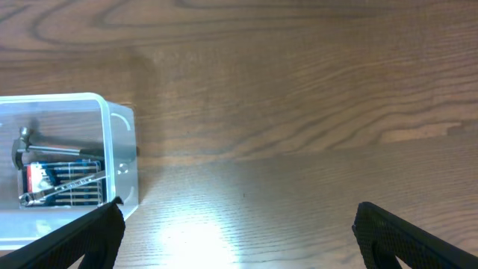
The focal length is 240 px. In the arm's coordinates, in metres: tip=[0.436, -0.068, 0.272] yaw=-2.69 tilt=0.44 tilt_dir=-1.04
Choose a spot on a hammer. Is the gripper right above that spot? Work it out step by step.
Hammer: at (22, 146)
Where the gripper would land: (244, 157)
Offset right in the picture ≈ -0.354 m
Offset up in the picture ≈ 0.016 m
Picture right, in the arm's axes = (cos(yaw), sin(yaw)) = (cos(-2.69), sin(-2.69)) = (-0.900, -0.436)
Picture up, in the arm's axes = (-sin(yaw), cos(yaw)) = (0.436, -0.900)
Move = offset right × picture right + offset up × picture up = -0.354 × (-0.900, -0.436) + 0.016 × (0.436, -0.900) = (0.326, 0.140) m
Goal = tip + move = (0.436, -0.068) + (0.326, 0.140) = (0.762, 0.072) m
Length of the move = √(0.326² + 0.140²) = 0.355 m
Lined up (within 0.02 m)? 0.355 ≥ 0.02, so no
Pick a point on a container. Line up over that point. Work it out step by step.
Container: at (75, 120)
Where the gripper would land: (244, 157)
Offset right in the picture ≈ -0.274 m
Offset up in the picture ≈ 0.057 m
Picture right, in the arm's axes = (cos(yaw), sin(yaw)) = (cos(-2.69), sin(-2.69)) = (-0.900, -0.436)
Picture up, in the arm's axes = (-sin(yaw), cos(yaw)) = (0.436, -0.900)
Move = offset right × picture right + offset up × picture up = -0.274 × (-0.900, -0.436) + 0.057 × (0.436, -0.900) = (0.271, 0.068) m
Goal = tip + move = (0.436, -0.068) + (0.271, 0.068) = (0.707, 0.000) m
Length of the move = √(0.271² + 0.068²) = 0.279 m
Lined up already (within 0.02 m)? 0.279 ≥ 0.02, so no
